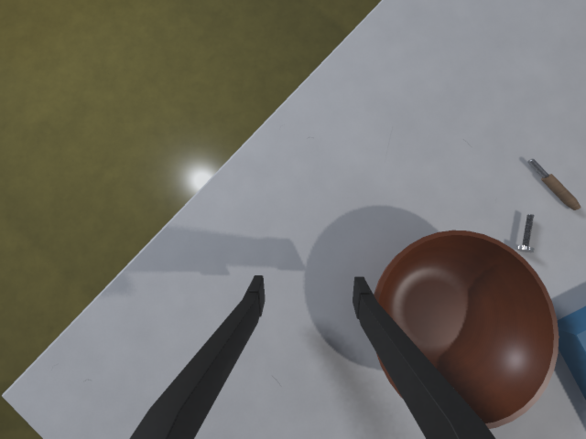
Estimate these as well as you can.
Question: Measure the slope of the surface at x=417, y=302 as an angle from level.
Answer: 0°

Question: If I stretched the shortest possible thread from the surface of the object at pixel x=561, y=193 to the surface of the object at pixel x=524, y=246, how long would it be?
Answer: 2.9 centimeters

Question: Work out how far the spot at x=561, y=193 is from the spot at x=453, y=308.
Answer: 12.6 centimeters

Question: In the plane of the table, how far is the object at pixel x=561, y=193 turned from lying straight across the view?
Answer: 50°

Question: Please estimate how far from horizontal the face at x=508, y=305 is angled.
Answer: 50°

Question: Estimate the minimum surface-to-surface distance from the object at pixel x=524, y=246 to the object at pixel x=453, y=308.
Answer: 3.2 centimeters

